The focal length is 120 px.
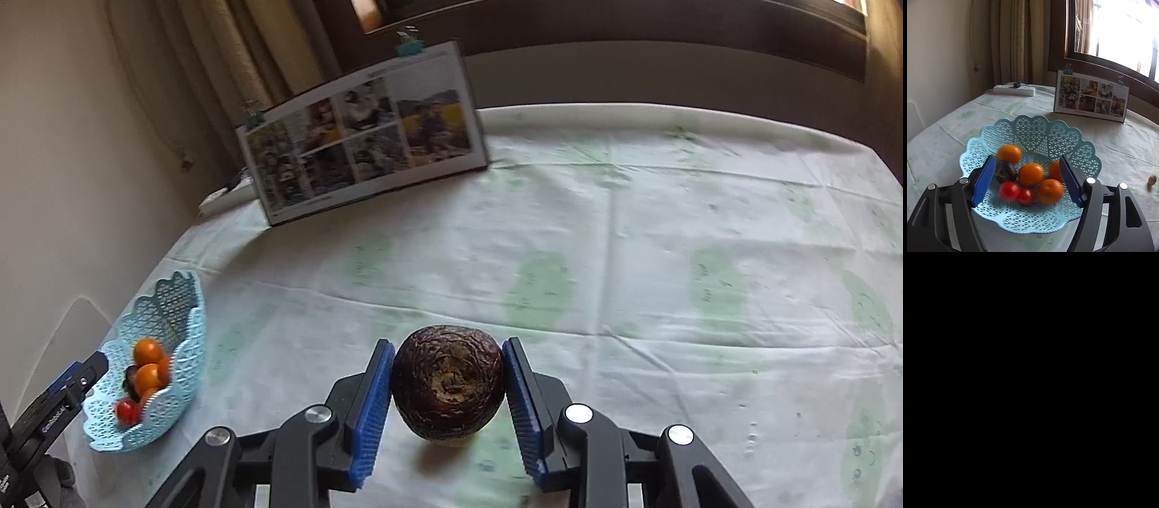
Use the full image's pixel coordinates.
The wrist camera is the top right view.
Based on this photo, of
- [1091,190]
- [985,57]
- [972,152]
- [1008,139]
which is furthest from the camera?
[985,57]

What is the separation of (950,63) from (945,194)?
2.416 feet

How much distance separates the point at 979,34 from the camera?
573 mm

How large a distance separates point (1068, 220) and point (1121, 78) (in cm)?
46.7

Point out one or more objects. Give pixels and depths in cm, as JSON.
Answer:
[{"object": "dark wrinkled fruit", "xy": [1005, 172], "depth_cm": 16.5}, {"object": "larger", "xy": [1009, 191], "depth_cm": 14.3}, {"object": "smaller", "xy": [1025, 196], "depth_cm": 14.4}, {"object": "pale blue lattice basket", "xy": [1046, 133], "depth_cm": 25.2}, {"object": "rearmost", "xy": [1009, 153], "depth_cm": 19.6}, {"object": "table", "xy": [1114, 139], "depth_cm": 29.2}]

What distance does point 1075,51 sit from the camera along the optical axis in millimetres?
755

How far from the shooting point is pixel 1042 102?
45.3 cm

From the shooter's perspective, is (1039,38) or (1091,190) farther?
(1039,38)

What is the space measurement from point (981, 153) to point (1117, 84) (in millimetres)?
467

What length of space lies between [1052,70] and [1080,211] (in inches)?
34.12

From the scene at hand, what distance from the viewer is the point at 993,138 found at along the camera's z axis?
0.731 ft

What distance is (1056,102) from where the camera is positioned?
1.255 ft

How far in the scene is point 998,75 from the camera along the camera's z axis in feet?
2.603

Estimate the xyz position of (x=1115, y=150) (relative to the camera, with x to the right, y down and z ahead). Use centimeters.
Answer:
(22.0, 6.3, 25.5)

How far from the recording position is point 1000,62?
0.736 metres

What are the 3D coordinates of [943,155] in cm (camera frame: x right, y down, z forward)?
(-20.4, 6.7, 21.1)

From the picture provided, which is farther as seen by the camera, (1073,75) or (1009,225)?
(1073,75)

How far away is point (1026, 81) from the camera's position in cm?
78.7
